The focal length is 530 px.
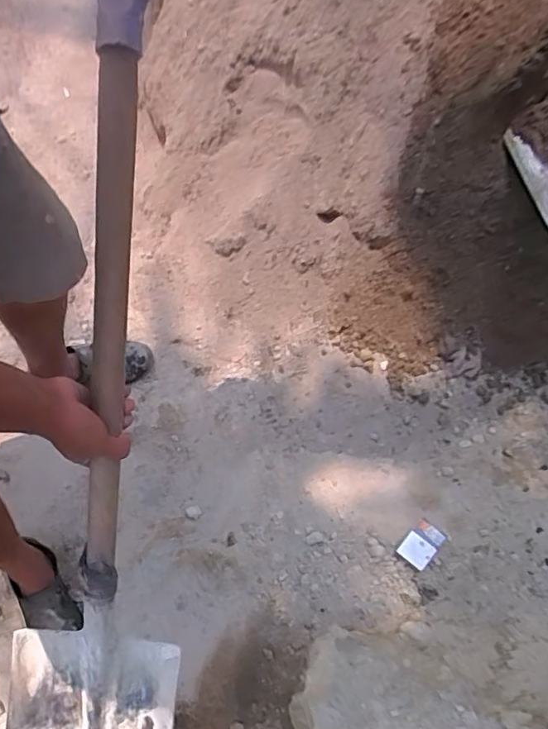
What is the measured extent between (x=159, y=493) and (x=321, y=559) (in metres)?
0.346

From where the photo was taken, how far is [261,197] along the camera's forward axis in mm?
1153

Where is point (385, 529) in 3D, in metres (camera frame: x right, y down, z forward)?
(0.206, 0.338, 1.056)

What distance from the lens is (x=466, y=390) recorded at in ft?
3.867

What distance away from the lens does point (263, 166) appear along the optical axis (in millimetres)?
1153

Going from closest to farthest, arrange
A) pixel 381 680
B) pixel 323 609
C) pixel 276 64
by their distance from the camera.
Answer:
pixel 381 680, pixel 323 609, pixel 276 64

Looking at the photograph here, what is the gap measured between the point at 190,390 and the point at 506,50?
78.4 cm

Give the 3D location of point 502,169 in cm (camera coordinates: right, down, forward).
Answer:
(38.9, -33.2, 113.7)

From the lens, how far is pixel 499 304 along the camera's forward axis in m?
1.205

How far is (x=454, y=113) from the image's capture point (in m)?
1.103

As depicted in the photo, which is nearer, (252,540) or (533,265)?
(252,540)

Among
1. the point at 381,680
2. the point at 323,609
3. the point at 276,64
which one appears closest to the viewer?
the point at 381,680

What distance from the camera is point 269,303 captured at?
1190 mm

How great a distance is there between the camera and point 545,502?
1119 millimetres

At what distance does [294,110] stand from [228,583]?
92.3 centimetres

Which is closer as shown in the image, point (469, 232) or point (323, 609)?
point (323, 609)

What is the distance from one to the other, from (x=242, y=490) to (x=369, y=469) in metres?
0.260

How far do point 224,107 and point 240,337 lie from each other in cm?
45.2

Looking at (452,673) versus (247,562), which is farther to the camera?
(247,562)

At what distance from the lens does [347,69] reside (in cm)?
109.7

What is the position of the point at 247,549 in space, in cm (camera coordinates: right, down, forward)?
(-5.9, 37.6, 100.9)

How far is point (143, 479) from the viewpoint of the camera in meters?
1.035

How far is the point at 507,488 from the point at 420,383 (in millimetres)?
264
